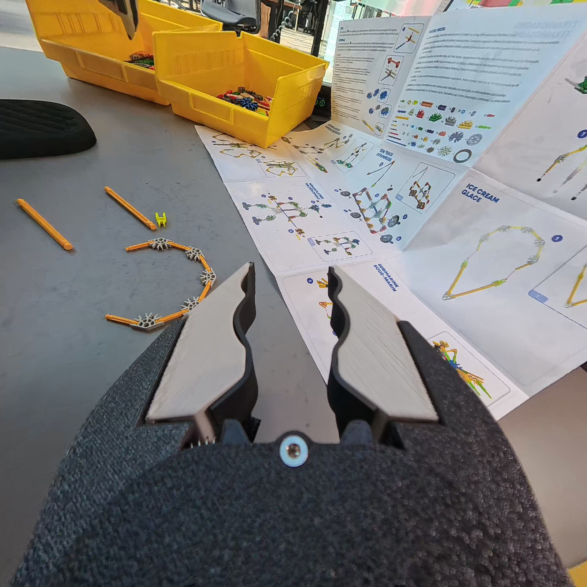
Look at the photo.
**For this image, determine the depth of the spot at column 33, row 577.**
0.040 meters

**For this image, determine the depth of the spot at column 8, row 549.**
0.114 meters

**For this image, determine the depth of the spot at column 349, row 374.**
0.073 meters

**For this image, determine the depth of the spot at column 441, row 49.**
0.308 meters

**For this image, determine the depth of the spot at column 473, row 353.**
0.226 meters

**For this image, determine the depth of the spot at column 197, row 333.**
0.087 meters

